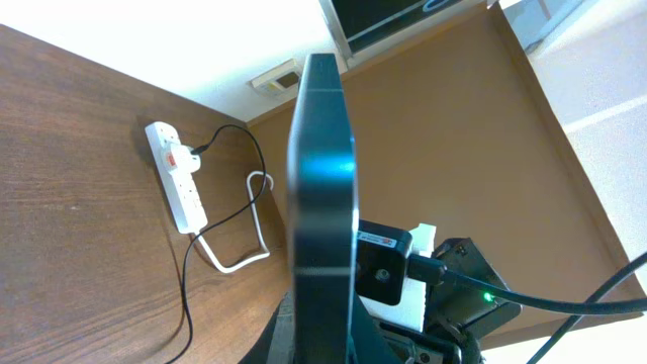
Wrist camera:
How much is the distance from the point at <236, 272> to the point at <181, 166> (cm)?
25.0 centimetres

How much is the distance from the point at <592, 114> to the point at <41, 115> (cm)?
214.2 centimetres

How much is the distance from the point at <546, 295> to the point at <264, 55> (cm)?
85.5 centimetres

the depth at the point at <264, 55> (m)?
0.711 metres

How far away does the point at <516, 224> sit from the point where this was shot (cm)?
80.0 centimetres

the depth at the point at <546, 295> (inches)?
30.3 inches

